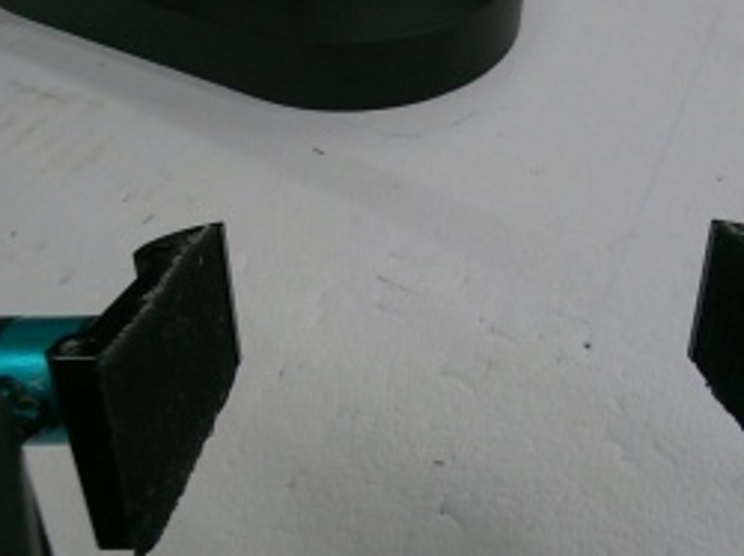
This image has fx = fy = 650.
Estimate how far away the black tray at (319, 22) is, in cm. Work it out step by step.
Real size ≈ 20.9 cm
Opposite edges: (52, 25), (516, 25)
Size in pixels = 516 - 52 = 464 px
Distance = focal length × real size / size in pixels = 650 × 20.9 / 464 = 29.3 cm
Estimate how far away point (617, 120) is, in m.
0.250
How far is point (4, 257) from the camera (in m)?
0.208
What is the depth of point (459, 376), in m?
0.178
